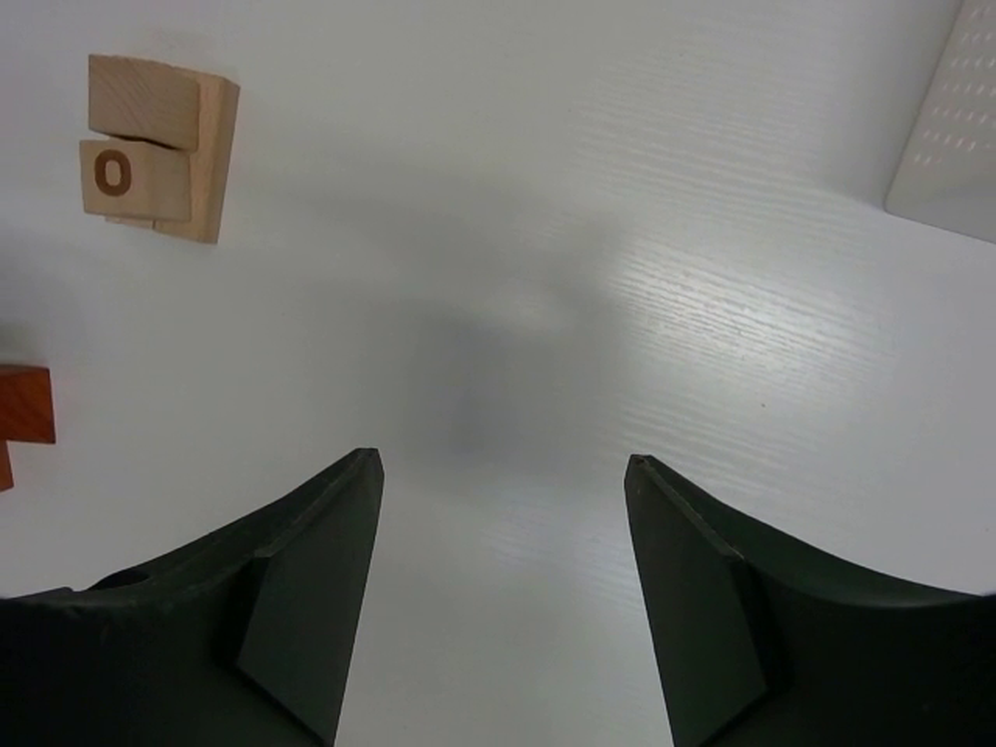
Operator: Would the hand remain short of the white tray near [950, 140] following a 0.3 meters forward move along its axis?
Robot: no
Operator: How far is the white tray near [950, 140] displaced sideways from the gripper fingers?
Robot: 0.167 meters right
